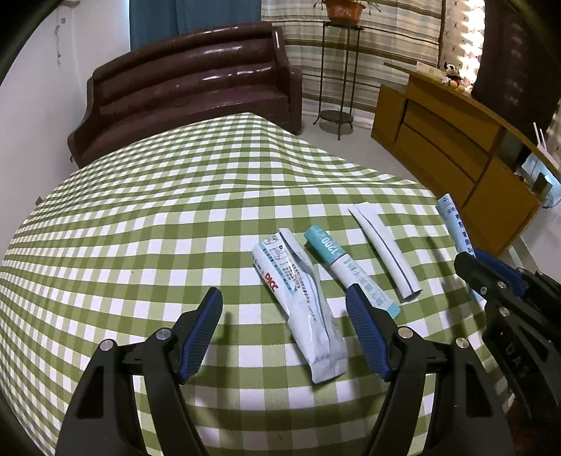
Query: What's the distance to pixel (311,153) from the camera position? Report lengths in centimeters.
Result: Approximately 34.1 centimeters
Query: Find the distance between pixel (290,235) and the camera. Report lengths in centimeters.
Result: Approximately 14.9 centimeters
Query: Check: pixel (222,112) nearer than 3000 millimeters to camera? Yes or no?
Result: Yes
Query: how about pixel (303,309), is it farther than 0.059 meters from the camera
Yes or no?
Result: Yes
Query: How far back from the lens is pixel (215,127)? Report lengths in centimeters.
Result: Approximately 37.2 centimeters
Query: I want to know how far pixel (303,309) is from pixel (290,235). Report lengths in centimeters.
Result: Approximately 5.4 centimeters
